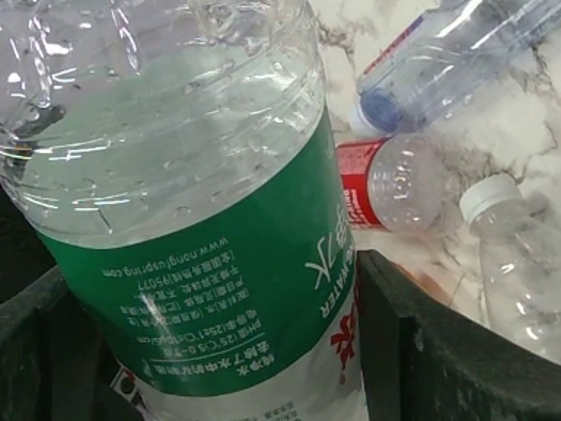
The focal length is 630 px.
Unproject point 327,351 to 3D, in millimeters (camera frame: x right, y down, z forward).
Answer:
(9, 26, 120)

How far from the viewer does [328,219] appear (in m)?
0.112

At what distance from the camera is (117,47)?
0.086 m

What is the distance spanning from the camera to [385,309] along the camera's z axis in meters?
0.110

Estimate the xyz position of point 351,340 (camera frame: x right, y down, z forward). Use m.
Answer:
(0.014, 0.026, 0.127)

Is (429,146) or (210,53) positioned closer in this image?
(210,53)

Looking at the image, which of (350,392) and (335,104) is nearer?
(350,392)

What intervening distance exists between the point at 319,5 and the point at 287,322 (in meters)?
0.514

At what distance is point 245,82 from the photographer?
9.2 centimetres

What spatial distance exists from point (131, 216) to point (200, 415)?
0.046 m

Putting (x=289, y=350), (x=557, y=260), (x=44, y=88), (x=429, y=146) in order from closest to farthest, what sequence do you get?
(x=44, y=88), (x=289, y=350), (x=557, y=260), (x=429, y=146)

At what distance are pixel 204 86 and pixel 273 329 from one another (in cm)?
4.5

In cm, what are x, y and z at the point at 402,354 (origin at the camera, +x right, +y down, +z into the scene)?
(1.9, 2.2, 9.9)

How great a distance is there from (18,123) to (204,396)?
59 millimetres

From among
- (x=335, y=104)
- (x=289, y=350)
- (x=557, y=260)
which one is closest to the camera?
(x=289, y=350)

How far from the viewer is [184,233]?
0.095 metres

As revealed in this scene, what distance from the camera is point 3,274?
0.195 m

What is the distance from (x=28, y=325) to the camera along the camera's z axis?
3.78 inches

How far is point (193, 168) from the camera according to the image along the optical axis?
9.2 centimetres

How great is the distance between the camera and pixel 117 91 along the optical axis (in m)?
0.087

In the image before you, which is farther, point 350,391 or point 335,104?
point 335,104

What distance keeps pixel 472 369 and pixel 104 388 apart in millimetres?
160
